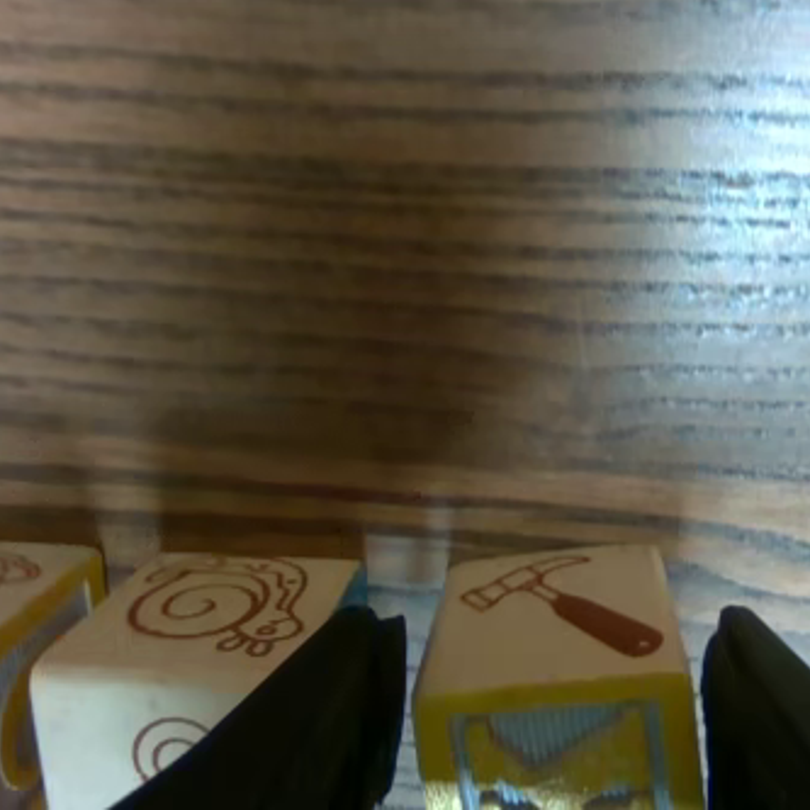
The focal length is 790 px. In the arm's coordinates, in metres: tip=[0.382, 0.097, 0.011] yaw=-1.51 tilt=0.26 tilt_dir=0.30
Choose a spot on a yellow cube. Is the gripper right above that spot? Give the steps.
Yellow cube: at (553, 687)
Going straight down, the gripper lands at: (517, 653)
Error right in the picture ≈ 0.004 m
Error up in the picture ≈ 0.004 m
Picture right, in the arm's axes = (cos(yaw), sin(yaw)) = (cos(-1.51), sin(-1.51)) = (0.061, -0.998)
Picture up, in the arm's axes = (-sin(yaw), cos(yaw)) = (0.998, 0.061)
Move = error right × picture right + error up × picture up = 0.004 × (0.061, -0.998) + 0.004 × (0.998, 0.061) = (0.004, -0.004) m
New position = tip + move = (0.382, 0.097) + (0.004, -0.004) = (0.386, 0.093) m
Length of the move = √(0.004² + (-0.004)²) = 0.006 m
Lined up (within 0.02 m)? 0.006 < 0.02, so yes
